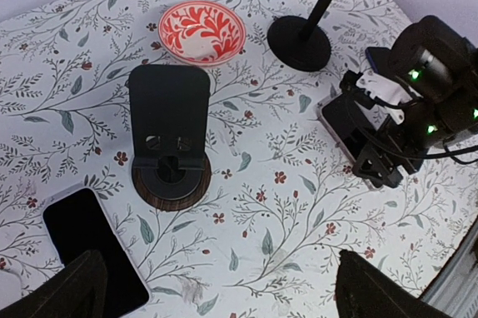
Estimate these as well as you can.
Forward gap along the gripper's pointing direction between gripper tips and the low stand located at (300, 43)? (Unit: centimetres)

38.6cm.

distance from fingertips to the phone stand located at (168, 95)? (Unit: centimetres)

16.5cm.

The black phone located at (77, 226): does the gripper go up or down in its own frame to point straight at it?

Down.

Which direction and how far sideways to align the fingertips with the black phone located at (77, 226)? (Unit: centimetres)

Left: 15.6cm.

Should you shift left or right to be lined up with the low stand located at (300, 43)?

Right.

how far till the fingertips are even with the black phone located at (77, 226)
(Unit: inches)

5.4in.

